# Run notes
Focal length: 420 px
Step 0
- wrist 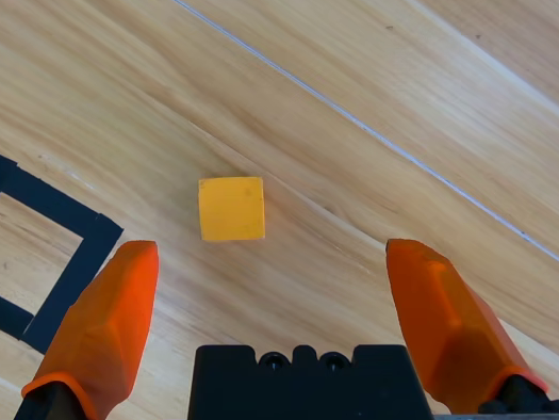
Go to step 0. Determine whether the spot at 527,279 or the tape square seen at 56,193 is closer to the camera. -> the tape square seen at 56,193
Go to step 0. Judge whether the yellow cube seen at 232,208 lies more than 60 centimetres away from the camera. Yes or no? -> no
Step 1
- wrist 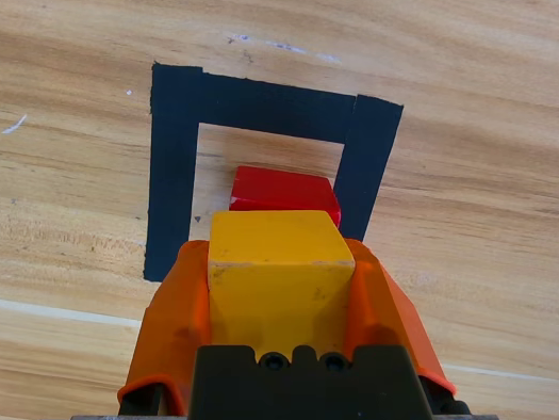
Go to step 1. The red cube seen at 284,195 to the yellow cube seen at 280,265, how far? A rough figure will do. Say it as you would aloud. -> four centimetres
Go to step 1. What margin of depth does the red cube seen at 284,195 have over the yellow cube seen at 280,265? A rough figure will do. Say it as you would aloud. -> four centimetres
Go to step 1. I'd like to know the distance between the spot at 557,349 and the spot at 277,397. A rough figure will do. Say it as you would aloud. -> twenty-two centimetres
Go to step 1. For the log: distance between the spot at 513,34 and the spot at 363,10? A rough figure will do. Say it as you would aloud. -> six centimetres
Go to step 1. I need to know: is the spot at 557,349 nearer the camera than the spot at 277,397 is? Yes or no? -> no
